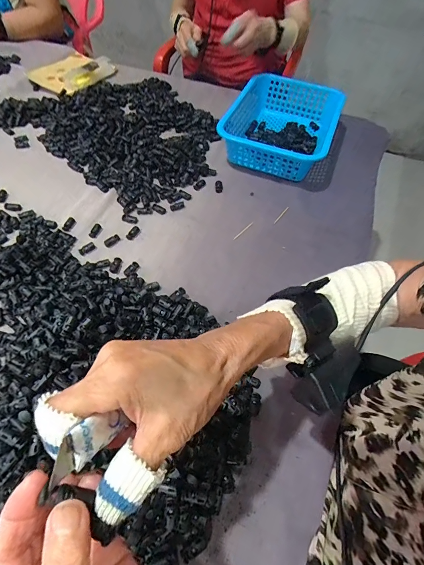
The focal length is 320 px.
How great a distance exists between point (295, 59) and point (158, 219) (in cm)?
76.7

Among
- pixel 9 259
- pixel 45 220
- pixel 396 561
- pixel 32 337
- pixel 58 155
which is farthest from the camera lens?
pixel 58 155

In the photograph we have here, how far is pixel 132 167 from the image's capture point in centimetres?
65.1

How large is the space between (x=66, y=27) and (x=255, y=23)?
78.3cm

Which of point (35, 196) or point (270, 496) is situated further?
point (35, 196)

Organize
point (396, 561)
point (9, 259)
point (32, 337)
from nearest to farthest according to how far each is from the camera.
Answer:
point (396, 561) → point (32, 337) → point (9, 259)

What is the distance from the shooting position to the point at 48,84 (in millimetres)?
825

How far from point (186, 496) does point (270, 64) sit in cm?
107.6

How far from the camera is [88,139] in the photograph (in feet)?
2.238

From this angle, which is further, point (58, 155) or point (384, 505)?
point (58, 155)

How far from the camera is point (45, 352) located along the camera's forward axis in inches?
14.83

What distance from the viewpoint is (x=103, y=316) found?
426mm

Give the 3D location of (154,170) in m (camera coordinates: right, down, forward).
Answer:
(-0.117, -0.230, 0.647)

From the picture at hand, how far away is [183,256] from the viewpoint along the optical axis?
1.759 feet

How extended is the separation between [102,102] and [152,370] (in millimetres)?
796

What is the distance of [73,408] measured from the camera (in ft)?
0.527

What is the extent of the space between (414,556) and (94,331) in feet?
1.257

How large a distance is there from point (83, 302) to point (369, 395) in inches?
14.94

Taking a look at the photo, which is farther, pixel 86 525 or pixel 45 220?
pixel 45 220

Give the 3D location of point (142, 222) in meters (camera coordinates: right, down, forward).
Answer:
(-0.127, -0.109, 0.575)

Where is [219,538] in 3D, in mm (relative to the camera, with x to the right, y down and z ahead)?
(8, 268, 330)

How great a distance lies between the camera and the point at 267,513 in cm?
34.5

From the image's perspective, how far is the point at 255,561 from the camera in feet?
1.052
